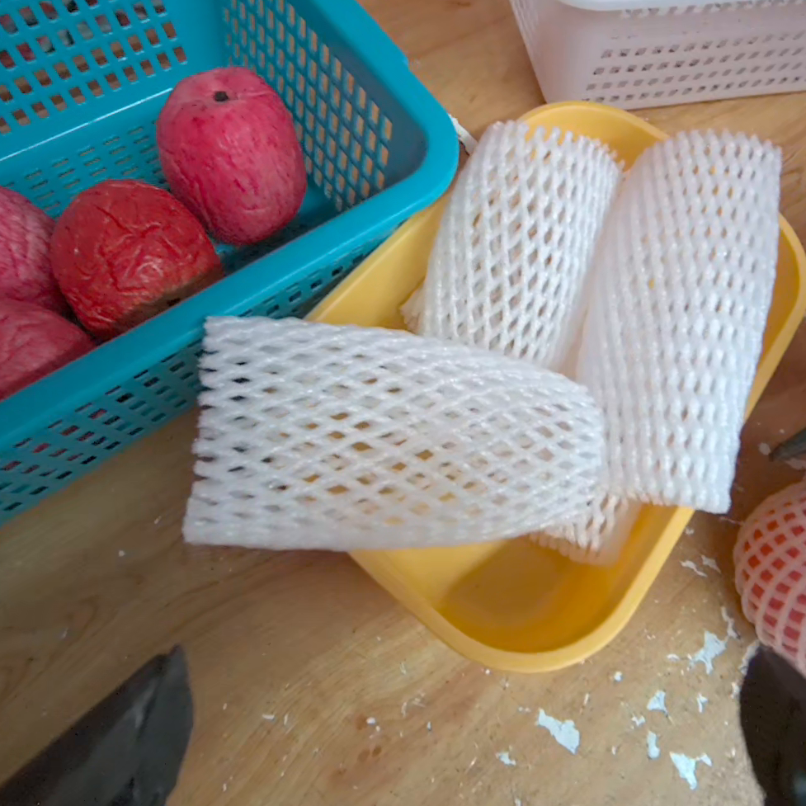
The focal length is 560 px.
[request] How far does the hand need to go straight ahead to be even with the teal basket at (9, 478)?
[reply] 0.105 m.
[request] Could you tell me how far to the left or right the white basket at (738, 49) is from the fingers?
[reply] Right 0.169 m.
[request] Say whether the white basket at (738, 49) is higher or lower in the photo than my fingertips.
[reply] Higher.
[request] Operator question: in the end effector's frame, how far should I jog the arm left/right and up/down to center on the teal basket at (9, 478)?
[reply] Left 0.172 m / down 0.041 m.
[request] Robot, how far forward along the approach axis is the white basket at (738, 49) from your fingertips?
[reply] 0.331 m.
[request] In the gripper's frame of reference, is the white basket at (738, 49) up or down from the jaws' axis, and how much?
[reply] Up 0.097 m.
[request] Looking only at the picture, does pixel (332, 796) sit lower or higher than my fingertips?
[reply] Lower.
